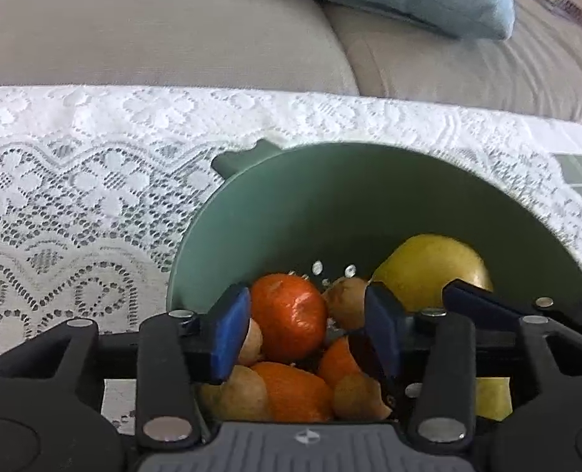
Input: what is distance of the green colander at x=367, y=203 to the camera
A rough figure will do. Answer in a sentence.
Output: Seen from the camera, the green colander at x=367, y=203 lies at a depth of 0.25 m.
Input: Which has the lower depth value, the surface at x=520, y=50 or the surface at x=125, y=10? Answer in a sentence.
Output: In the comparison between the surface at x=520, y=50 and the surface at x=125, y=10, the closer to the camera is the surface at x=125, y=10.
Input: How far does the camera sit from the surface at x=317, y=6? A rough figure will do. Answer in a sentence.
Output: From where the picture was taken, the surface at x=317, y=6 is about 0.57 m away.
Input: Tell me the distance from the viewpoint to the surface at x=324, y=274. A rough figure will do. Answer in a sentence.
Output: Looking through the camera, the surface at x=324, y=274 is about 0.27 m away.
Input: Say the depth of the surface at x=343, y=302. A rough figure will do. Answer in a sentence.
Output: The image puts the surface at x=343, y=302 at a depth of 0.22 m.
